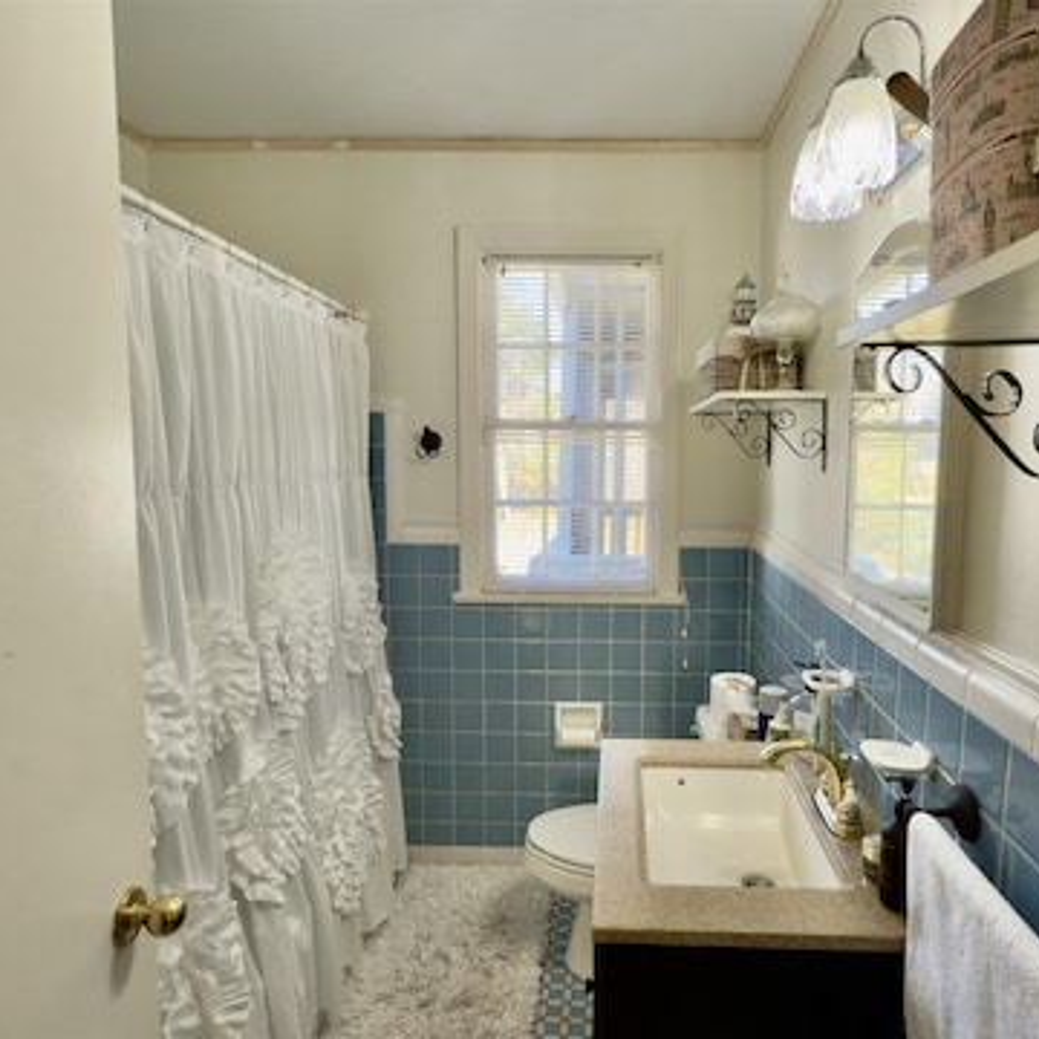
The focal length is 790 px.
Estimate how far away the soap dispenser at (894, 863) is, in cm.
111.8
